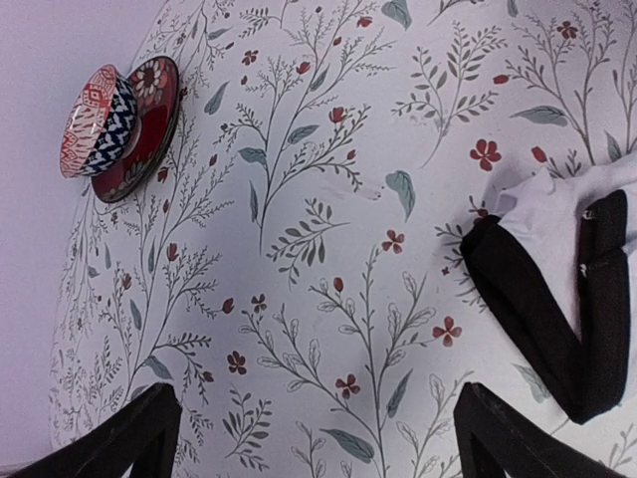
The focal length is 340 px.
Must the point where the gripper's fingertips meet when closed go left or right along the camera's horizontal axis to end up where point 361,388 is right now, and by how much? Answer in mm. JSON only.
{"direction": "right", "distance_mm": 25}

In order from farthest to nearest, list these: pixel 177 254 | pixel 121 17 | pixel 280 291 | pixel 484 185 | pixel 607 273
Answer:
pixel 121 17 → pixel 177 254 → pixel 280 291 → pixel 484 185 → pixel 607 273

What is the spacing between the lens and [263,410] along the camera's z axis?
7.73 inches

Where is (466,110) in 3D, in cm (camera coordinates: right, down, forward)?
(8.3, -6.8, 16.6)

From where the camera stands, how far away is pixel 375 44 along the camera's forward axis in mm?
199

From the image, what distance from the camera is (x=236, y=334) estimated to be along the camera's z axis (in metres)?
0.214

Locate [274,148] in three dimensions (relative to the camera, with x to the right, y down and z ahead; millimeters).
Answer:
(-28, -57, 222)

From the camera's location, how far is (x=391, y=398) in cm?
16.2

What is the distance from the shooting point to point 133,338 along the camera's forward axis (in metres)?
0.268

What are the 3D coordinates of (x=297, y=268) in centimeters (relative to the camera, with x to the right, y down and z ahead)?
(-1.1, 2.0, 20.1)

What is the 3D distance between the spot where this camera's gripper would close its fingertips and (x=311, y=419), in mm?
104

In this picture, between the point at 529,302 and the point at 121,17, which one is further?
the point at 121,17

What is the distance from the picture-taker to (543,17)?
0.147 m

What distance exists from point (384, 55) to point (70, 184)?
39.5 centimetres

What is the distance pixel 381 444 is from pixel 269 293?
0.369 ft

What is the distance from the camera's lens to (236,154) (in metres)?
0.238

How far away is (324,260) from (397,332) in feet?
0.188

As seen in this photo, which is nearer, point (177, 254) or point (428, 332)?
point (428, 332)

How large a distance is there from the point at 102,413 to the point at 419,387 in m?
0.339

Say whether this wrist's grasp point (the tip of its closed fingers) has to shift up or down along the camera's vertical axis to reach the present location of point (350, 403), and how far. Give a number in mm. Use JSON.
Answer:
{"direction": "down", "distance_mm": 42}

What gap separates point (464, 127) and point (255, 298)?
0.160m

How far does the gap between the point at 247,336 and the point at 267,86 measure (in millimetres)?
179

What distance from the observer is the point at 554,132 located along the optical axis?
5.58 inches

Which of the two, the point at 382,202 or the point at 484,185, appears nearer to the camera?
the point at 484,185

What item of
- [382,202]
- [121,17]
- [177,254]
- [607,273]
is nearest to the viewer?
[607,273]

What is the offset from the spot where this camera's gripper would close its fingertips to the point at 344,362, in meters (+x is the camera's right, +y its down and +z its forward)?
(0.016, 0.019, 0.084)

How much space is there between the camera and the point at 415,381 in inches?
6.23
